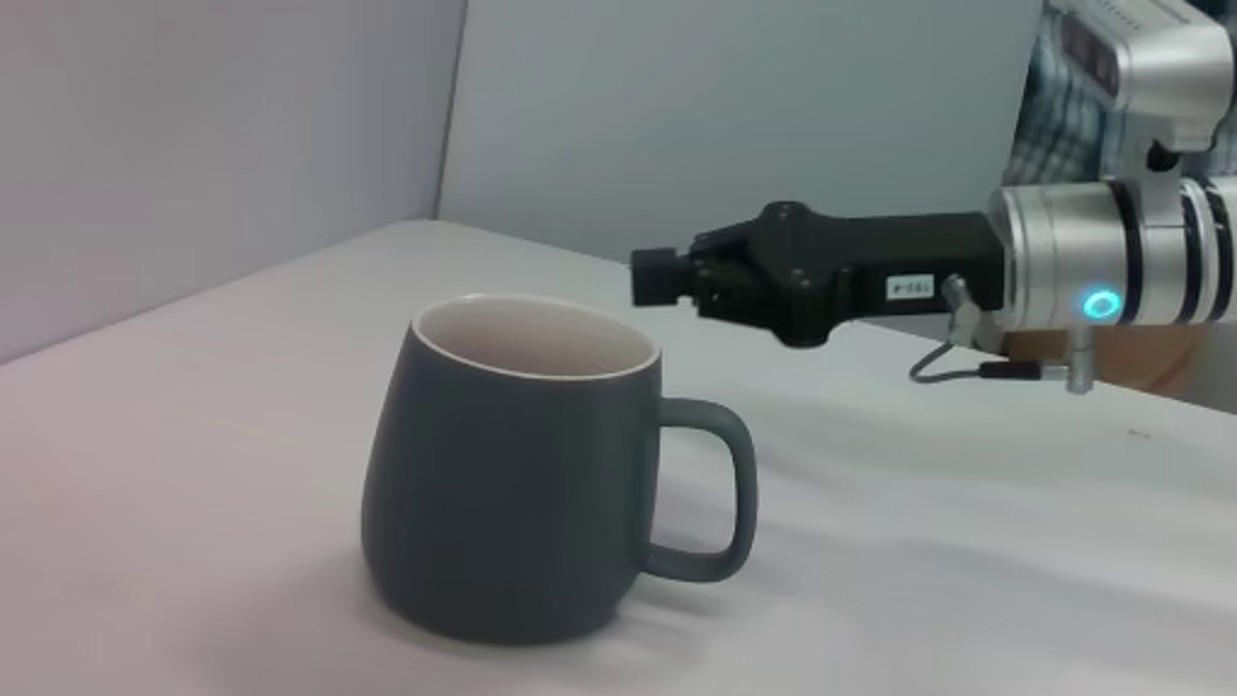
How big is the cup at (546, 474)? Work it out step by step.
Physical span ~ 13.2 cm
Edge pixels: (372, 453), (754, 501)
Apparent span = sqrt((754 - 372)**2 + (501 - 453)**2) = 385 px
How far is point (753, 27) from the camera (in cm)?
93.3
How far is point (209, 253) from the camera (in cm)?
70.6
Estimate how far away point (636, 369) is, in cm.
46.7
